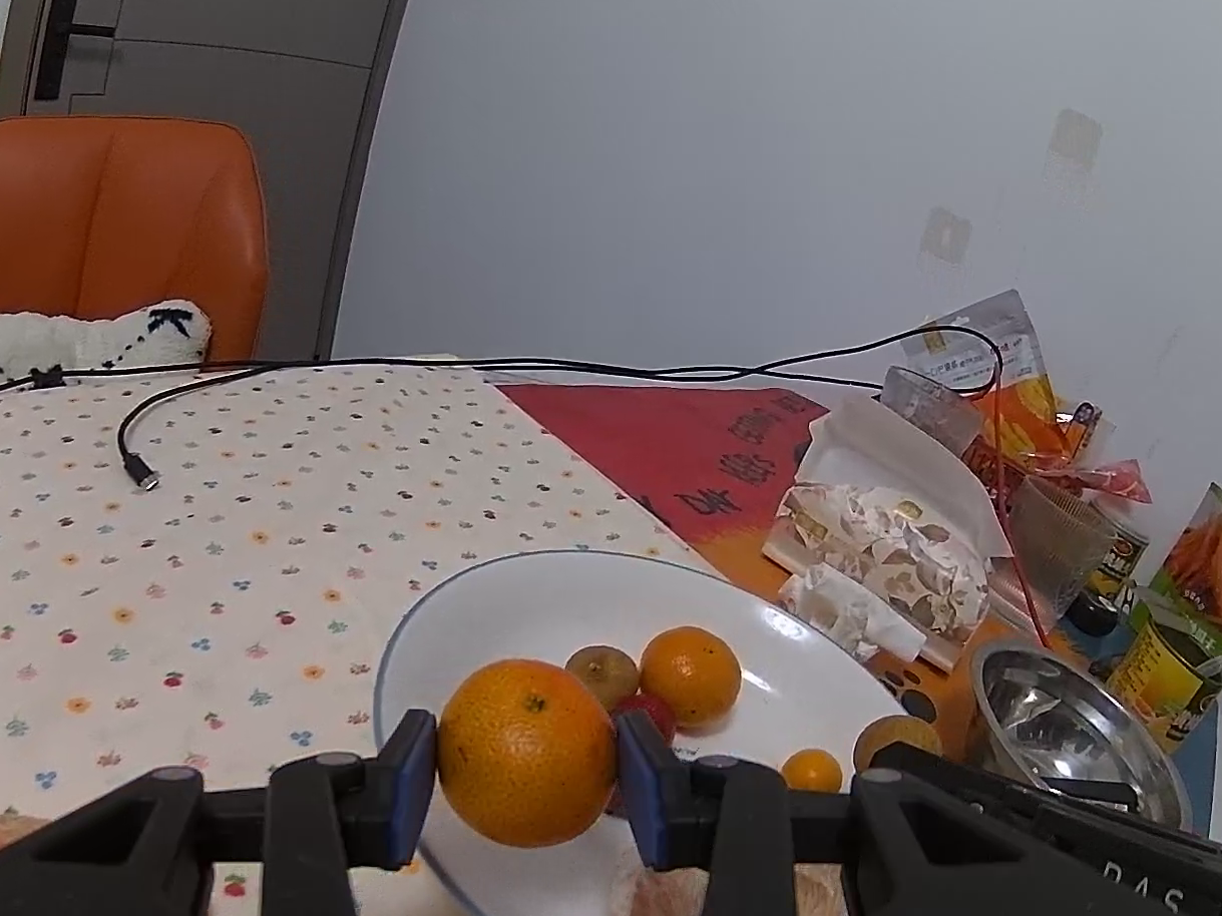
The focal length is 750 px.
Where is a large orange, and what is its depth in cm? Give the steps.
Position in the image: (523, 739)
Opposite edges: (526, 659), (526, 846)
Apparent span = 846 - 659 = 187 px
True span ≈ 3.8 cm
Distance = focal length * true span / apparent span = 750 * 3.8 / 187 = 15.2 cm
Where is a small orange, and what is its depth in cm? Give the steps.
Position in the image: (685, 666)
Opposite edges: (655, 637), (728, 711)
Apparent span = sqrt((728 - 655)^2 + (711 - 637)^2) = 104 px
True span ≈ 4.0 cm
Distance = focal length * true span / apparent span = 750 * 4.0 / 104 = 28.8 cm
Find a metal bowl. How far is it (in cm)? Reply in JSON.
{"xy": [1047, 721], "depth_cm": 32.0}
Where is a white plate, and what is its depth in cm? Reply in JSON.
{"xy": [539, 602], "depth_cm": 29.1}
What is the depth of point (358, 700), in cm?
26.1
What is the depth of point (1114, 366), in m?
0.563
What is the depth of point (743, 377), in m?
0.883
